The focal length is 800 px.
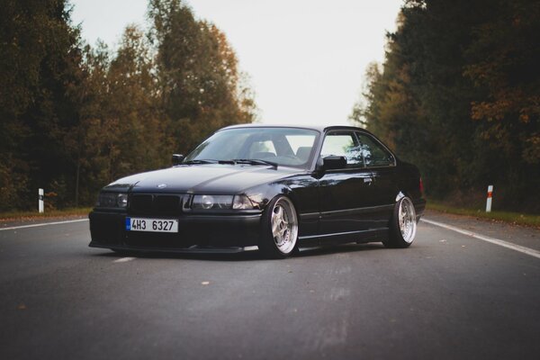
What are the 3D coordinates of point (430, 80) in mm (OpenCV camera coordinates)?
(6784, -4200, 33875)

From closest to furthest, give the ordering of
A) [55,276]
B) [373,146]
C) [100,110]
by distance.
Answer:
[55,276]
[373,146]
[100,110]

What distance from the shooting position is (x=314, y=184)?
29.1ft

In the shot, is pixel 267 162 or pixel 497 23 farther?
pixel 497 23

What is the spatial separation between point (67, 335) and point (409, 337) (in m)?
1.92

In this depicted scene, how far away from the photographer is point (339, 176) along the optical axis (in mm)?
9344

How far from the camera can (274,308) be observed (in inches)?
212

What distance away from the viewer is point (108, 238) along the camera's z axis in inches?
325

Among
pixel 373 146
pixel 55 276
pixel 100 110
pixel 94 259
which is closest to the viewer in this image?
pixel 55 276

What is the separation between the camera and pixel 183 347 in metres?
4.19

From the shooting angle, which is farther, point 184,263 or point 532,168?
point 532,168

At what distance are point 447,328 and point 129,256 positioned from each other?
169 inches

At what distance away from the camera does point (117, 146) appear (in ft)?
129

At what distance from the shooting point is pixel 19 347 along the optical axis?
4156 millimetres

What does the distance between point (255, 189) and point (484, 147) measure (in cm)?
2414

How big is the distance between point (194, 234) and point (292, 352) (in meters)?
3.76

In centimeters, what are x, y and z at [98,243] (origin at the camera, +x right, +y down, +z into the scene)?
(-179, 66, 836)

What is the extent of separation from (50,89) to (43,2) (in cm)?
540

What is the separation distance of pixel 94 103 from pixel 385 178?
25311mm

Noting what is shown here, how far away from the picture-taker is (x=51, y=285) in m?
6.19

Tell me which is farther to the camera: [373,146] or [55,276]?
[373,146]

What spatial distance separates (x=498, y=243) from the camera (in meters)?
11.1

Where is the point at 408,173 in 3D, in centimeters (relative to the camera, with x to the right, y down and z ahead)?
(190, -9, 1101)
